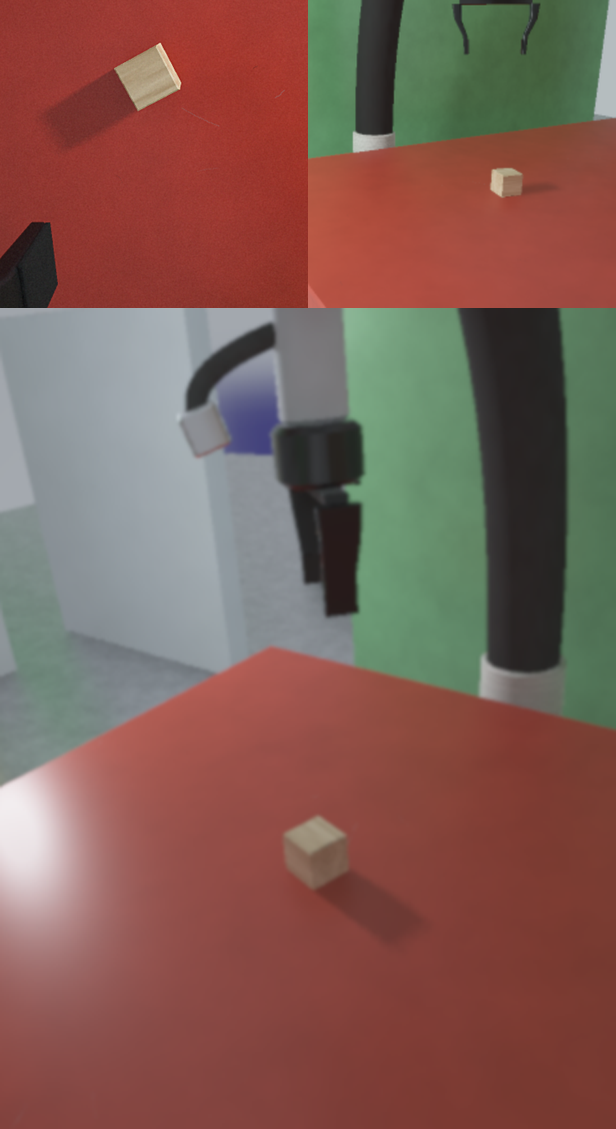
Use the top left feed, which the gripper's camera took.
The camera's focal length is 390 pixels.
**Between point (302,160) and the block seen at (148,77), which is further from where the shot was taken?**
point (302,160)

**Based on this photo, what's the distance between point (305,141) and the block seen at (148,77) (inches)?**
approx. 5.4 in

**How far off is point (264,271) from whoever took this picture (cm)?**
approx. 34.5 cm

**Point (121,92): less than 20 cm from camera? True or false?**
false

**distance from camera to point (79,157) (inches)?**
approx. 12.9 in

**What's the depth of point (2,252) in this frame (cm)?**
approx. 36.4 cm

